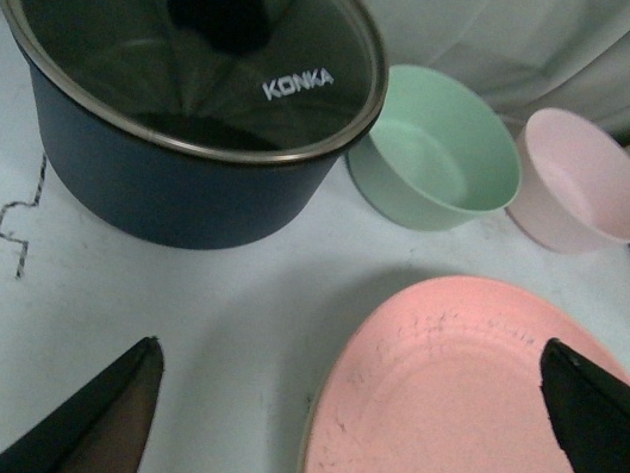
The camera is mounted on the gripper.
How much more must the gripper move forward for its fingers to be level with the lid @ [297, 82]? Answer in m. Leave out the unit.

0.13

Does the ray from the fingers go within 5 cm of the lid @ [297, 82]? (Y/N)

Y

